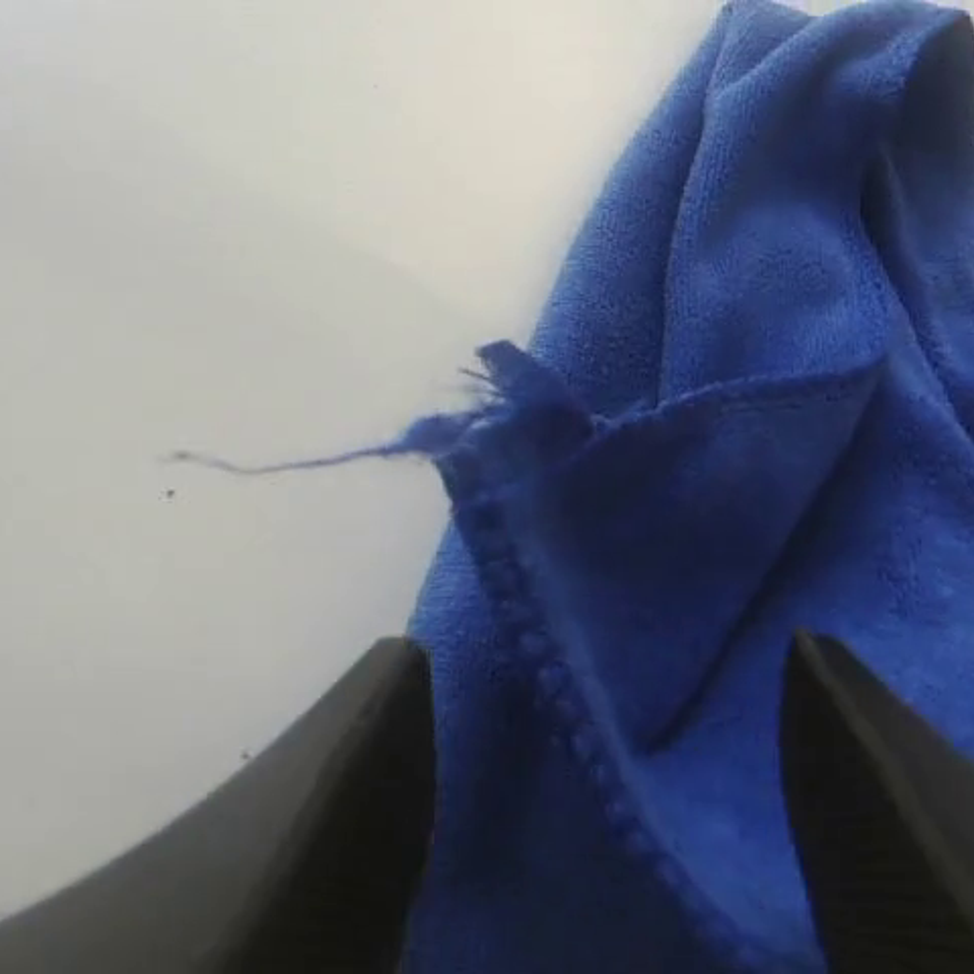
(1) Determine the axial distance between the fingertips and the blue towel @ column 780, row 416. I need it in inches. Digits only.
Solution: 2.5
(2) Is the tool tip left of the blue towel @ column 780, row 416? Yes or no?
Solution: yes
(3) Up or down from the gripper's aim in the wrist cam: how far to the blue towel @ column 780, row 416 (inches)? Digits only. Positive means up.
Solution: 0.6
